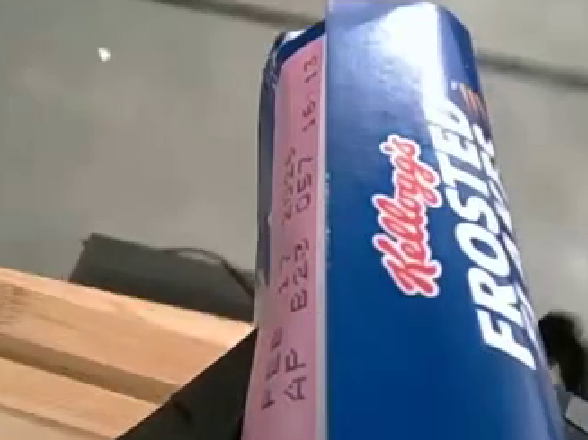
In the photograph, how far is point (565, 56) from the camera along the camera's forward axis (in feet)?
5.661

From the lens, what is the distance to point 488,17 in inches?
70.35

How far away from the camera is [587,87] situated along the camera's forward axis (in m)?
1.668

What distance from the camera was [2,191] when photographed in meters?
1.344

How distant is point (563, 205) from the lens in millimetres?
1456

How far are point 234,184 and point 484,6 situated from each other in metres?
1.006

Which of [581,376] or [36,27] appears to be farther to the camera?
[36,27]

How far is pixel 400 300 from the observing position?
0.203ft

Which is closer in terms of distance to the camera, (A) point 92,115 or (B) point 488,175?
(B) point 488,175

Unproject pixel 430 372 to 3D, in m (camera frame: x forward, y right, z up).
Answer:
(0.057, 0.014, -0.015)

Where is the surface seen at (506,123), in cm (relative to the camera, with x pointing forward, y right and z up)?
(157.9, 57.2, 26.0)

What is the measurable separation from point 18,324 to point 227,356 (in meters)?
0.156

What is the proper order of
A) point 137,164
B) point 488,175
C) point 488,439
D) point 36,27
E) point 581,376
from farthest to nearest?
point 36,27, point 137,164, point 581,376, point 488,175, point 488,439

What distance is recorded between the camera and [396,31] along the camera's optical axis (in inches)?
3.45

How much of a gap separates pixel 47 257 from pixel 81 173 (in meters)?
0.229

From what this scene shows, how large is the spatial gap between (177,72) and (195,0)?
0.287m

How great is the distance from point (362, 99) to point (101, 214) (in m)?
1.332

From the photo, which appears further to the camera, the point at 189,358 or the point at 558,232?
the point at 558,232

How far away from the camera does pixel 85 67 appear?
61.27 inches

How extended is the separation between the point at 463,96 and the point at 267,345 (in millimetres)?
45

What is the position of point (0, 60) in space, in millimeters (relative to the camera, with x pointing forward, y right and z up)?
(1548, -766, 417)

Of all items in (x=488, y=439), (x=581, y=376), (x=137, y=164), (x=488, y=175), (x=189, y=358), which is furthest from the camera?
(x=137, y=164)

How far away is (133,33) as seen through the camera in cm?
163.3
